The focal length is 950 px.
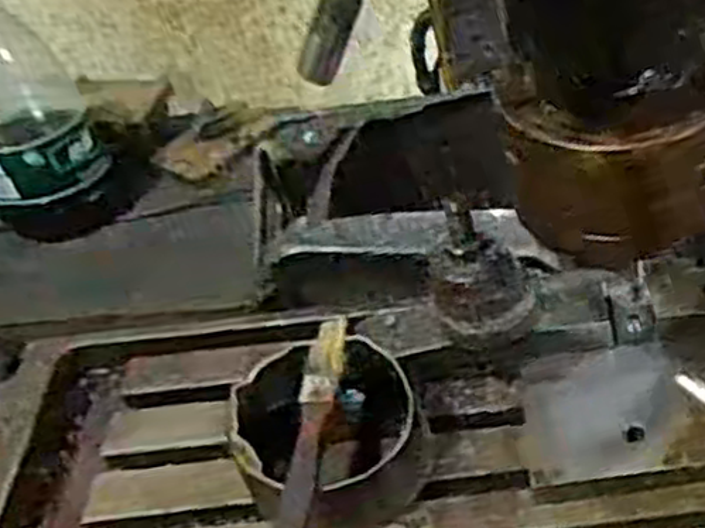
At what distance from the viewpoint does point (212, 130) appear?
1.695 metres

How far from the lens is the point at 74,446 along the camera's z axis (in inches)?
28.34

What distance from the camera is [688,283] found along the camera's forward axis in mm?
591

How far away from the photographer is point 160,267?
164.4 centimetres

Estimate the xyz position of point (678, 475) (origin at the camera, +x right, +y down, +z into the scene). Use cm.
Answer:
(18.7, 12.3, 52.1)

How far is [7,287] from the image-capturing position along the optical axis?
1.666m

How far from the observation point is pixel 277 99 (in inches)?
75.28

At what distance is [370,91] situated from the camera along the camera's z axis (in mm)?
1884

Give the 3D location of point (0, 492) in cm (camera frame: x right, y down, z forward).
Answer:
(-20.6, 14.8, 67.8)

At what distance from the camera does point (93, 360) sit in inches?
30.14

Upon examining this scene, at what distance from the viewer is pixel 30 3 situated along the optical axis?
1842 mm

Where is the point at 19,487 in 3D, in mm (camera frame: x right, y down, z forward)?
(-199, 148, 687)
